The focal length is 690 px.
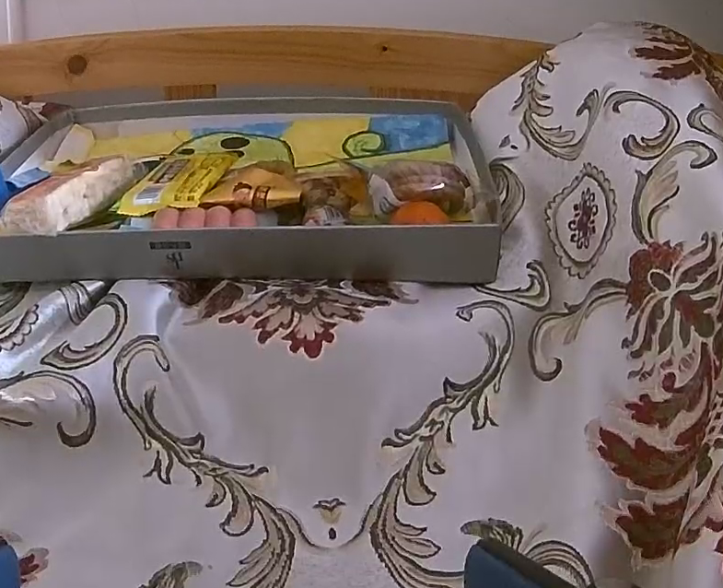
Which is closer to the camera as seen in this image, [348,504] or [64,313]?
[348,504]

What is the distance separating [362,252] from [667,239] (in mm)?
164

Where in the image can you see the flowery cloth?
[235, 444]

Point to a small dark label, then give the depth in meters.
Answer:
(180, 246), 0.375 meters

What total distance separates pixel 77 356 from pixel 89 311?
61mm

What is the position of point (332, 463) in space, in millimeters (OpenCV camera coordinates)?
(-12, 75, 302)

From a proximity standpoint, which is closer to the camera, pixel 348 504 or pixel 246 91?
pixel 348 504

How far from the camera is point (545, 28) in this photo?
2.180 feet

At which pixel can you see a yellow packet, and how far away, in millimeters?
[184, 182], 433 millimeters

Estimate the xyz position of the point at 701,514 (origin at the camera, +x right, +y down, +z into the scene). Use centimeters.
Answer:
(11.0, 6.5, 19.2)

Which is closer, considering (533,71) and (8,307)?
(8,307)

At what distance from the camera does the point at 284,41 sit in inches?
23.49

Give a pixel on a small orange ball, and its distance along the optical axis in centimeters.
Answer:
[419,214], 38.5 centimeters

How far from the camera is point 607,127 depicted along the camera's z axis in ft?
1.334

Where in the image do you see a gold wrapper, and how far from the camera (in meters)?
(258, 194), 0.410 meters

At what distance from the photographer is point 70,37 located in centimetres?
59.1

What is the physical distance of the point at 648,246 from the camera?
12.79 inches

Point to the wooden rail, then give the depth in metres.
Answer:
[235,52], 0.598 metres

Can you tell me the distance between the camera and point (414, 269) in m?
0.383

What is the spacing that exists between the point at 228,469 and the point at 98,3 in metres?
0.552

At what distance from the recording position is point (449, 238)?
0.374 metres

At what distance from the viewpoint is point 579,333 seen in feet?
1.126

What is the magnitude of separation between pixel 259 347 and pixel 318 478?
75 millimetres
